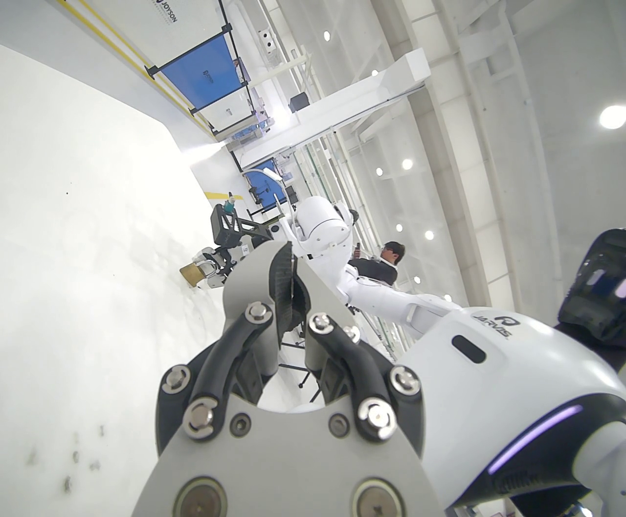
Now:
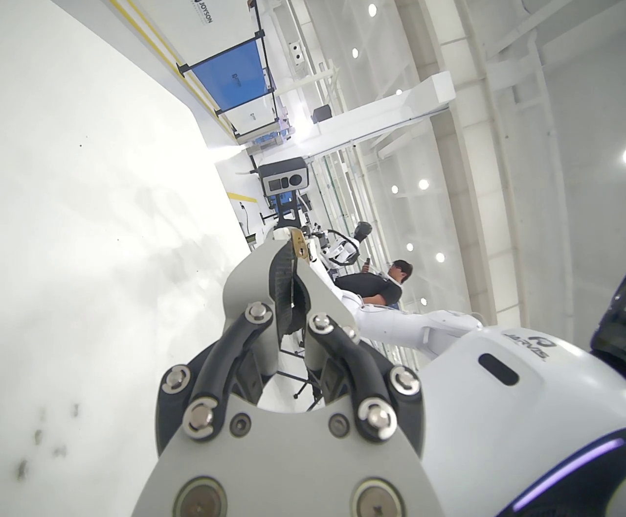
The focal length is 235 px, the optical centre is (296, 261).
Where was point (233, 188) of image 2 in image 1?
[215, 187]
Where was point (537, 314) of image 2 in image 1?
[527, 281]
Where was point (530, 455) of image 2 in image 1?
[498, 425]
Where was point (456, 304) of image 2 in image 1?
[448, 278]
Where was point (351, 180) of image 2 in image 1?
[335, 166]
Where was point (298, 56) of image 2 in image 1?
[269, 43]
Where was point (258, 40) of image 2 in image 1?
[226, 34]
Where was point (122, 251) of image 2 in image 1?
[117, 285]
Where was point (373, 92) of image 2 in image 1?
[349, 74]
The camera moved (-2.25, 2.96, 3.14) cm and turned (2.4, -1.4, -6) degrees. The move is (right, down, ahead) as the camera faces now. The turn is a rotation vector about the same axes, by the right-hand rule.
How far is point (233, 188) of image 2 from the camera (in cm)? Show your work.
Same point in image 1: (215, 187)
Lens distortion: small
Corrected for the turn = (215, 187) rotated by (-2.4, 1.4, 6) degrees = (230, 191)
Shift in x = 230 - 233 = -3 px, too small to triangulate
Estimated depth: about 330.9 cm
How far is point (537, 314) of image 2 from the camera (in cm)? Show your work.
Same point in image 1: (527, 281)
Lens distortion: too large to triangulate
Estimated depth: about 312.1 cm
